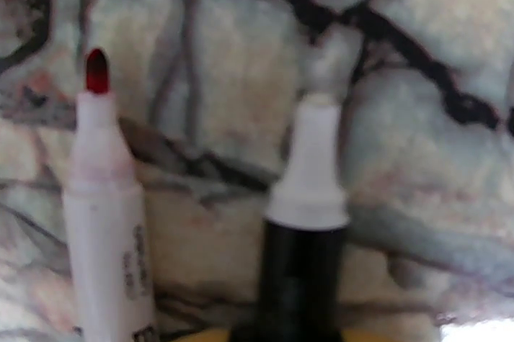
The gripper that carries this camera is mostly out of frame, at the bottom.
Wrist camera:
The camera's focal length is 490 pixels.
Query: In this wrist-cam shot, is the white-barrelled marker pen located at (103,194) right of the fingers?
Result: No.
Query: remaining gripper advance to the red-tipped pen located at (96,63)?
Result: 1.5 centimeters.
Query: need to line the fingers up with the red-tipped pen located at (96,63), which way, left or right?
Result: Left.
